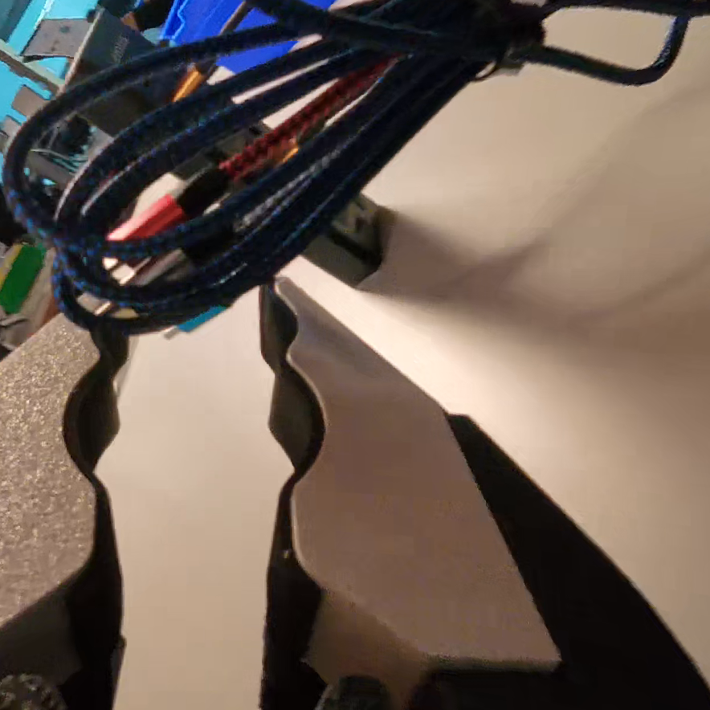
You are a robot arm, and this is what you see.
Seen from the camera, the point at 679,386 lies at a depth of 19.7 centimeters.
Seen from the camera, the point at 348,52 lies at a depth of 10.9 centimeters.
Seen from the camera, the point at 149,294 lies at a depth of 10.0 centimeters.
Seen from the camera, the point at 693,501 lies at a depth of 18.1 centimeters.
